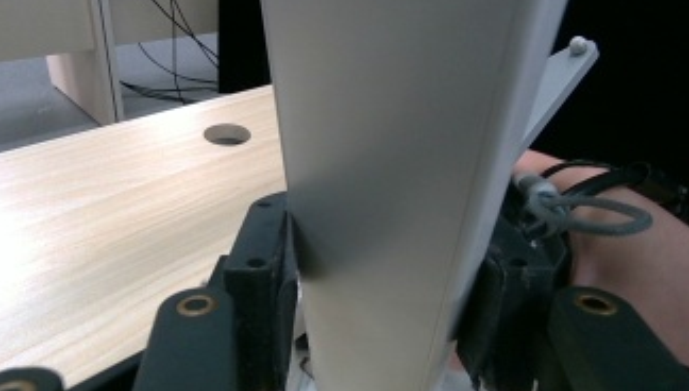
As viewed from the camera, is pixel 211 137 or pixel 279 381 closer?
pixel 279 381

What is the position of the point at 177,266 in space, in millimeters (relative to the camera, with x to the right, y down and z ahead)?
(-118, 51, 322)

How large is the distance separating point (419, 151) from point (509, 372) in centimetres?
4.3

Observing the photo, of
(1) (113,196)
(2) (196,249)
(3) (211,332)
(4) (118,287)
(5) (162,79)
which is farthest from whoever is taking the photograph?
(5) (162,79)

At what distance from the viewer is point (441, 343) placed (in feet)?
0.277

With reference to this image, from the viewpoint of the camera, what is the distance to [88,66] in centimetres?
161.0

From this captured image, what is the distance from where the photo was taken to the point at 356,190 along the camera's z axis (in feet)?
0.251

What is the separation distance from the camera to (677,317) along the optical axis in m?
0.162

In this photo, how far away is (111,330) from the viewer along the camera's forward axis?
0.271 m

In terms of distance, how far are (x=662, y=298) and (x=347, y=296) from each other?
0.431 feet

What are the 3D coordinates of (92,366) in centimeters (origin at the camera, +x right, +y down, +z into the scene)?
(-14.0, 9.5, 25.0)

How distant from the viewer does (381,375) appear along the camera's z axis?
0.330ft

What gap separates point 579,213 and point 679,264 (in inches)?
1.41

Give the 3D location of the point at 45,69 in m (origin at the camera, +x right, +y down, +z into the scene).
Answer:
(-1.372, -0.581, 2.058)

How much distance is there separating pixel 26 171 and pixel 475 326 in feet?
1.411

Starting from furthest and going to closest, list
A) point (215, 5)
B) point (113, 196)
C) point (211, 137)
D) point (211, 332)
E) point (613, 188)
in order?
point (215, 5) → point (211, 137) → point (113, 196) → point (613, 188) → point (211, 332)

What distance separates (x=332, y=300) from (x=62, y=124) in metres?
1.939

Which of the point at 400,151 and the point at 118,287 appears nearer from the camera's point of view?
the point at 400,151

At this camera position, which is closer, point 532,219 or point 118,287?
point 532,219

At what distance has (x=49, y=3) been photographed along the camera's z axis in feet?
4.395

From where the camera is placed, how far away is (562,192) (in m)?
0.179

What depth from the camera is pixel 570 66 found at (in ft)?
0.531

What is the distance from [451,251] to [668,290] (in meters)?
0.136
